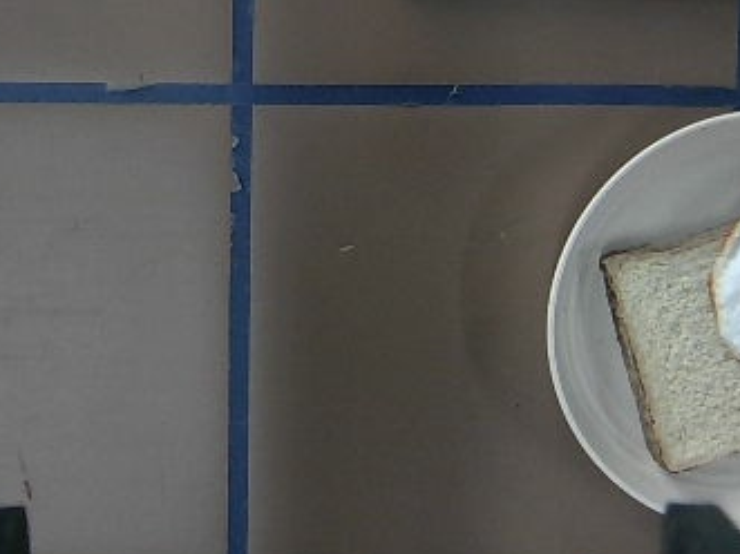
wrist cam: the plate located at (694, 179) above or below the jaws' center line, how far
Measure in m. Just the number. Use signs: + is down.
-0.011
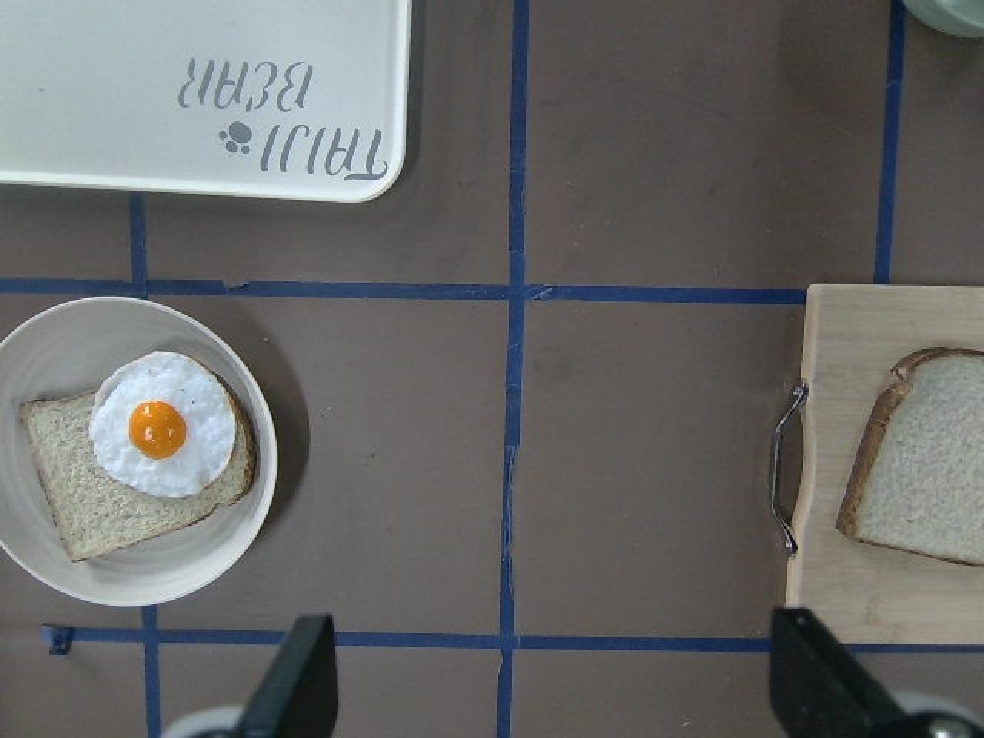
wrist cam: the plate located at (69, 346) above or below the jaws' center line, how far
Measure in m. Just the number. Count down as positive.
-0.039
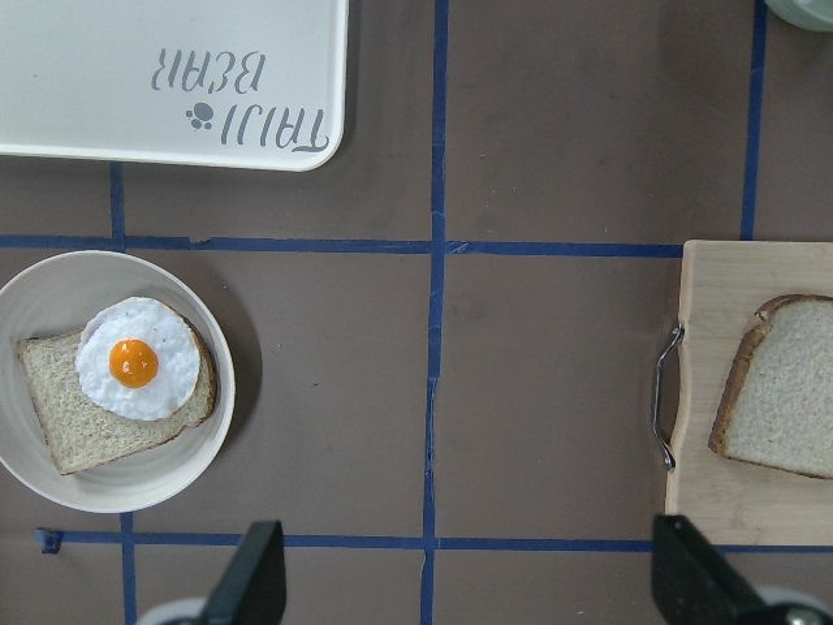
wrist cam: the plate located at (59, 293) above or below the jaws' center line, how far
Measure in m. Just the number. Use signs: + is down.
-0.039
